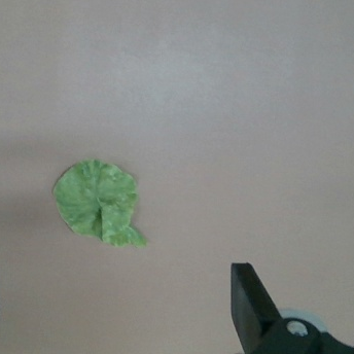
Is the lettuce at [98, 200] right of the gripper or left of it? left
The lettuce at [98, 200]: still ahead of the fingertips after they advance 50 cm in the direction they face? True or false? false
